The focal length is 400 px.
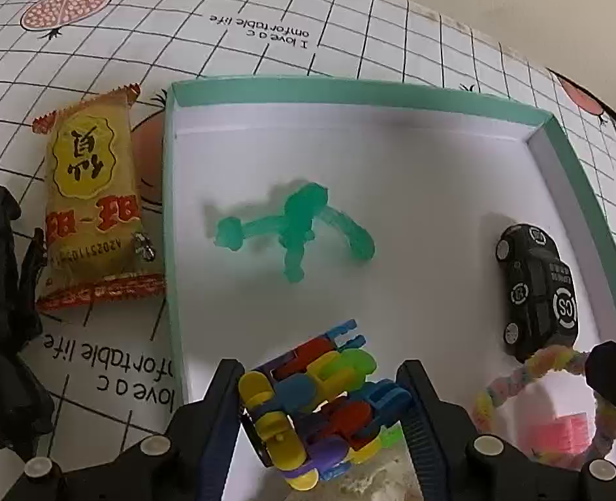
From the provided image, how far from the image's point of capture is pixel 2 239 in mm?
127

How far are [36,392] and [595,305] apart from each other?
0.279 m

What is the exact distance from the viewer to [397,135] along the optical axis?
20.8cm

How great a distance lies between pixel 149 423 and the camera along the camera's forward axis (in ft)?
0.431

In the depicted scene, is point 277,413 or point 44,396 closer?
point 277,413

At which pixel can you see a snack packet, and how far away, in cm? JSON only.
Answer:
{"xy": [94, 204], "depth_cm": 13.5}

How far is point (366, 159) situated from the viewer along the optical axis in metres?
0.197

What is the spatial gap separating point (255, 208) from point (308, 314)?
51mm

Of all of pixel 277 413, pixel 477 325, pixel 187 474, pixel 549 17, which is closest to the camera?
pixel 187 474

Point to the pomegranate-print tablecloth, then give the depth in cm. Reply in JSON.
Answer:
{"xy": [254, 14], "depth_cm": 23.6}

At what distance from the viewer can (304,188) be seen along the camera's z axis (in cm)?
16.7

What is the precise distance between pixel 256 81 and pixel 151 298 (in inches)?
4.11

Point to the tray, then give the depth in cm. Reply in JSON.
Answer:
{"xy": [574, 184], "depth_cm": 20.5}

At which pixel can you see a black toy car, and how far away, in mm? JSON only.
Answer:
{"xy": [538, 292], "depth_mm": 160}

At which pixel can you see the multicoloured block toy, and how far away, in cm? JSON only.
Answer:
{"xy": [319, 410], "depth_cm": 9.6}

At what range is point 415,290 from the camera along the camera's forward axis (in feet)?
0.567

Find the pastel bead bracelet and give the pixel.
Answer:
(548, 374)

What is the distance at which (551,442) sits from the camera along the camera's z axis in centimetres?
14.2

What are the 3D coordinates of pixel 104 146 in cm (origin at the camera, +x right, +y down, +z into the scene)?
(-8.3, -4.3, 14.5)

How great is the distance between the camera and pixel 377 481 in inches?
4.55

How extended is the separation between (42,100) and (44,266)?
4.47 inches

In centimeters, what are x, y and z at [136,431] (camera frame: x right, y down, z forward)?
(-6.4, 6.7, 12.9)

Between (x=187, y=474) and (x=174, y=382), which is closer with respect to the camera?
(x=187, y=474)
